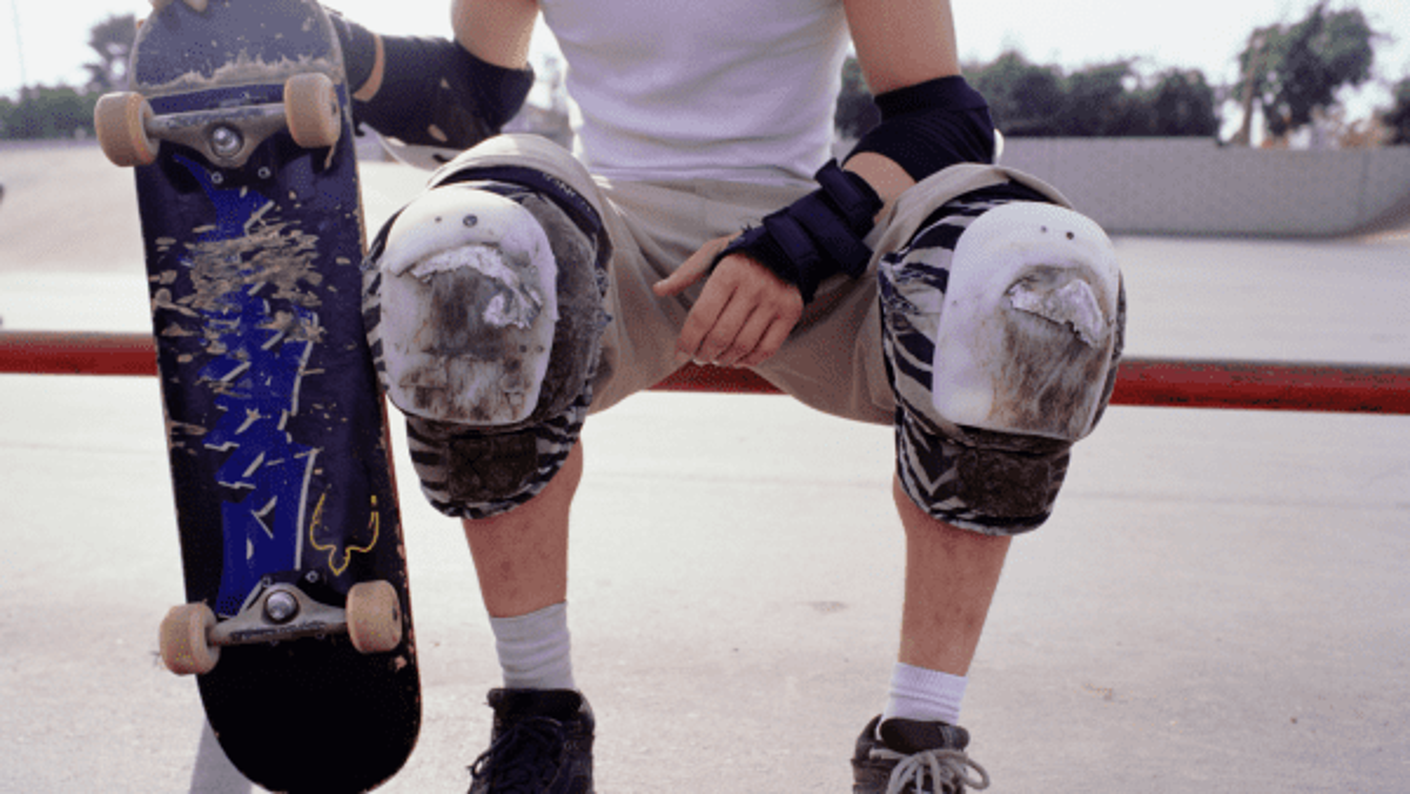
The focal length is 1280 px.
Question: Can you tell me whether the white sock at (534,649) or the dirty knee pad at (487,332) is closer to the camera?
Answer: The dirty knee pad is closer to the camera.

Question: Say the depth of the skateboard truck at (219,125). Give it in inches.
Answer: Roughly 46.5 in from the viewpoint.

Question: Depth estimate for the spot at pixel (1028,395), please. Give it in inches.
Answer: Roughly 35.1 in.

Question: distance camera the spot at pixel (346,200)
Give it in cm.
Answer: Maybe 118.5 cm.

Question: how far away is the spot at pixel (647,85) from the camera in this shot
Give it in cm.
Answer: Maybe 124.8 cm.

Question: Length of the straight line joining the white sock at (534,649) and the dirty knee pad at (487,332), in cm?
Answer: ~31.9 cm

